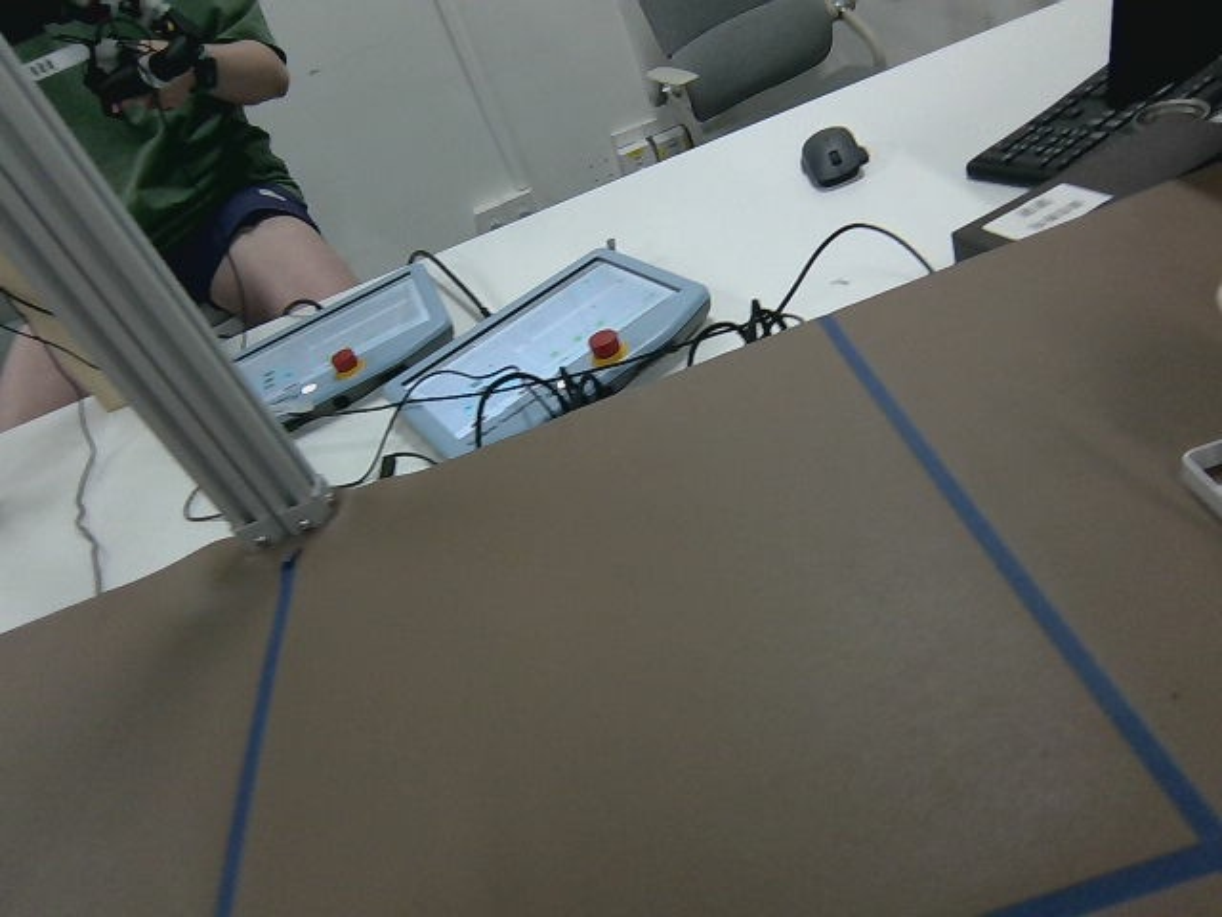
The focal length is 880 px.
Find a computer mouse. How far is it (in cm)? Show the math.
Pixel: (833, 157)
Edges: (811, 179), (852, 137)
Span in the image = √((852 − 811)² + (179 − 137)²) = 59 px
True span ≈ 6.6 cm
Distance = focal length × true span ÷ span in the image = 880 × 6.6 ÷ 59 = 98.4 cm
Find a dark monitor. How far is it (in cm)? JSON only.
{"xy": [1165, 39], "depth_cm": 60.8}
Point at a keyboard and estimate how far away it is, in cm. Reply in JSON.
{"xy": [1028, 157], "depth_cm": 85.5}
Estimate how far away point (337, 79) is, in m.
2.209
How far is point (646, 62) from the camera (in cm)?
230.9
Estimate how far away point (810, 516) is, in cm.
46.9
